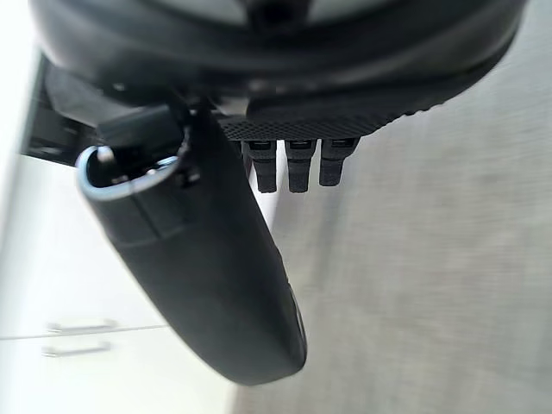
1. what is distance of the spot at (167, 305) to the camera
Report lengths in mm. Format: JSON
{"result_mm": 60}
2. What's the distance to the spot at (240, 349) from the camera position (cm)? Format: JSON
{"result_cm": 7.2}
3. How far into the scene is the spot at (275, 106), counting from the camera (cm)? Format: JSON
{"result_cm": 5.6}
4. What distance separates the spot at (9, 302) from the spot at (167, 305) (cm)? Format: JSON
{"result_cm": 76.3}
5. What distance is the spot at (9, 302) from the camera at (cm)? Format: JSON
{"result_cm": 54.8}
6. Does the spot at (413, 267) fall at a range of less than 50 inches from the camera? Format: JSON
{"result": true}
